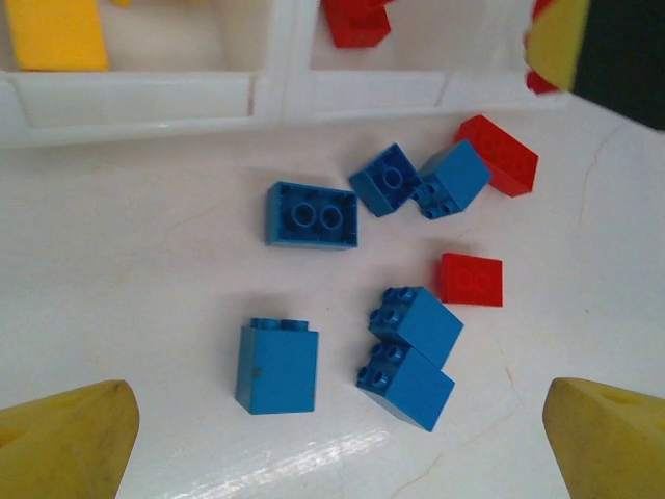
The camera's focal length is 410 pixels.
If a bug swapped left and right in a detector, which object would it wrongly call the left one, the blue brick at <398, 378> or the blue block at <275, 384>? the blue brick
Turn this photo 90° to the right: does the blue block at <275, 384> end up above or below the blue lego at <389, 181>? above
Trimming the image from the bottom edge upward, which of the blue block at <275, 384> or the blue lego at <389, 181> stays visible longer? the blue lego
